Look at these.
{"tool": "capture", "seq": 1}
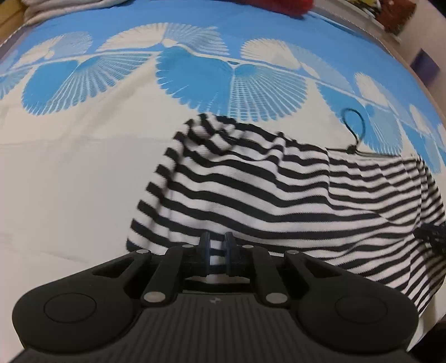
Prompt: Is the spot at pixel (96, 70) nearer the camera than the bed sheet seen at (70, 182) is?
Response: No.

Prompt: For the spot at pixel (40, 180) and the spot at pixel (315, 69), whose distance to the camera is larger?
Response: spot at pixel (315, 69)

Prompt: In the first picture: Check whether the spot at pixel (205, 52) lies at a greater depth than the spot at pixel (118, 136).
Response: Yes.

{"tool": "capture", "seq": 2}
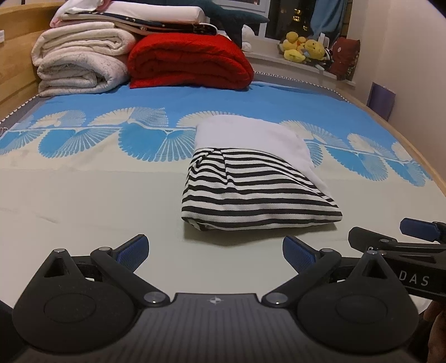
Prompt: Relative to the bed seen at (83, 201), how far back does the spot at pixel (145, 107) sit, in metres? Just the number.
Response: 0.334

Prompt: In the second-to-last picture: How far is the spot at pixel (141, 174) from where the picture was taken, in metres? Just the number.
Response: 0.207

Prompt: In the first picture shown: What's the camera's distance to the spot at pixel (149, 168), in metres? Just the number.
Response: 0.211

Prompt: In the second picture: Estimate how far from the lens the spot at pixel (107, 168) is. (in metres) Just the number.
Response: 0.406

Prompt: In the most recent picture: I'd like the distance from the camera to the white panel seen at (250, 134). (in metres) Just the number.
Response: 0.392

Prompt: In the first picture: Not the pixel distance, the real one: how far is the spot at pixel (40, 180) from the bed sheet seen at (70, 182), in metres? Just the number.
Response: 0.048

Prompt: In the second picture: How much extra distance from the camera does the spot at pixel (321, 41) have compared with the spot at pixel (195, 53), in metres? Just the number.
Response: 0.676

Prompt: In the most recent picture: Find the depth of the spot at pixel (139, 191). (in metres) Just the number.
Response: 0.368

